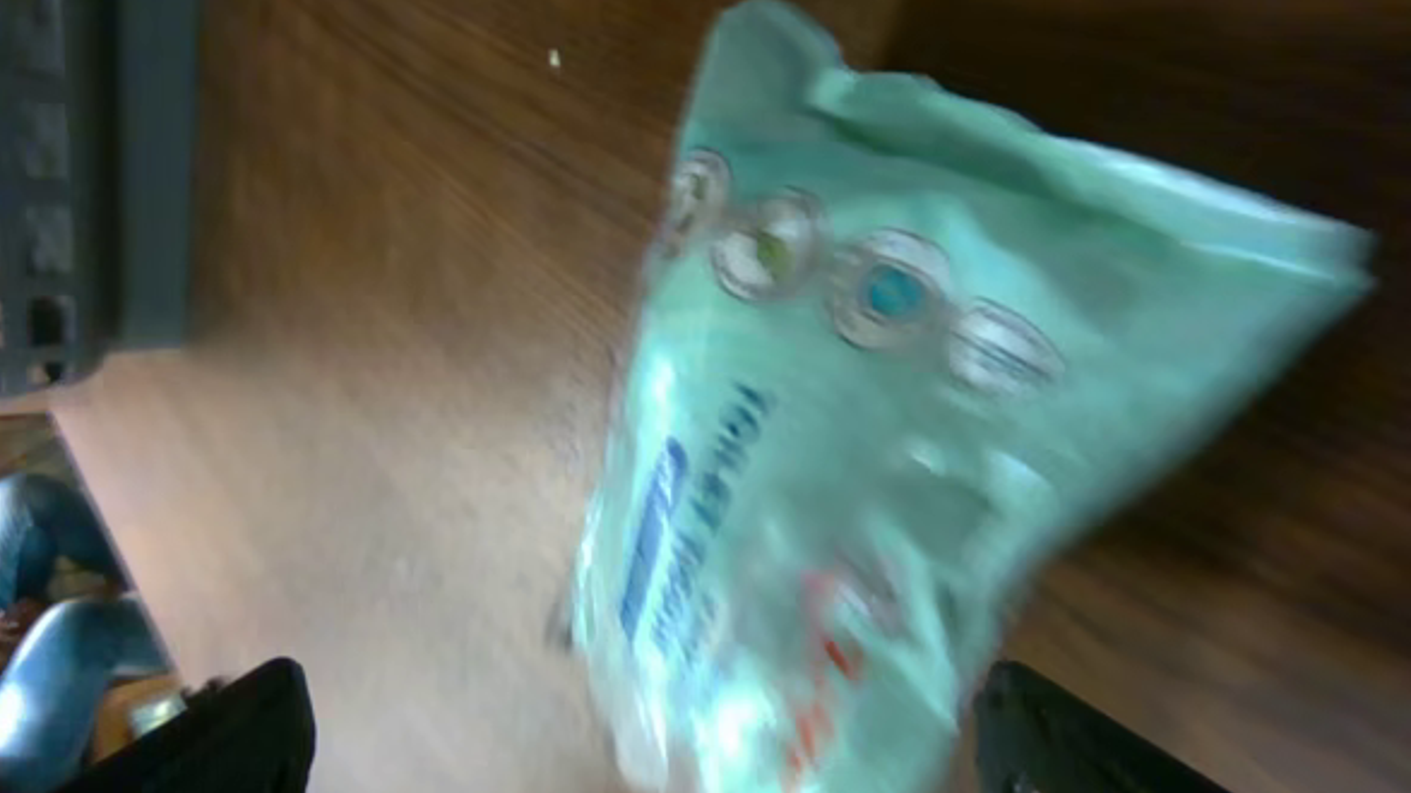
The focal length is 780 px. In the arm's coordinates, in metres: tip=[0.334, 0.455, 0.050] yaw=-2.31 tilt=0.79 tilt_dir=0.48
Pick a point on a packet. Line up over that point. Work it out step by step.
Packet: pixel (969, 308)
Spot straight below the gripper: (706, 663)
Error right in the picture ≈ 0.029 m
Error up in the picture ≈ 0.048 m
Picture right, in the arm's axes = (cos(yaw), sin(yaw)) = (cos(-2.31), sin(-2.31)) = (-0.674, -0.739)
Picture up, in the arm's axes = (-sin(yaw), cos(yaw)) = (0.739, -0.674)
Move = error right * picture right + error up * picture up = 0.029 * (-0.674, -0.739) + 0.048 * (0.739, -0.674) = (0.016, -0.054) m
New position = tip + move = (0.334, 0.455) + (0.016, -0.054) = (0.350, 0.401) m
Length of the move = sqrt(0.016^2 + (-0.054)^2) = 0.056 m
Lined up before moving (within 0.02 m)? 0.056 >= 0.02, so no
